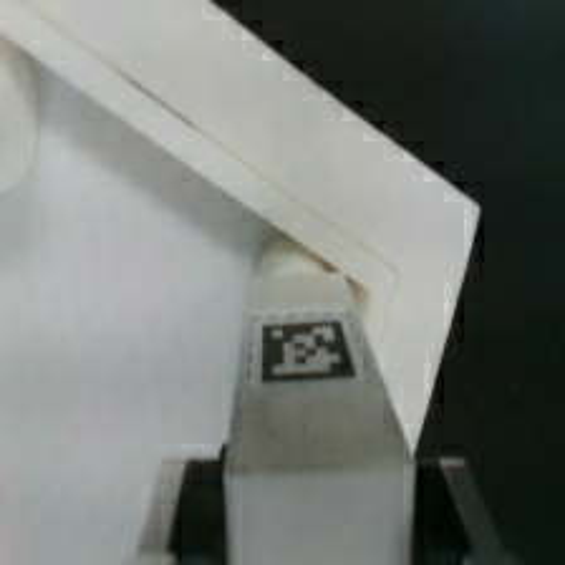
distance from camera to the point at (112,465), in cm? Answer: 16 cm
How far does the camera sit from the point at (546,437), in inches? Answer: 7 in
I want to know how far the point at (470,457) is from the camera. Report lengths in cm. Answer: 17 cm
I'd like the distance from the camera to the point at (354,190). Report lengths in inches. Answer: 5 in
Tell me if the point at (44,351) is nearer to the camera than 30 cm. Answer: Yes
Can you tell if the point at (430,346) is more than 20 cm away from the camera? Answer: No
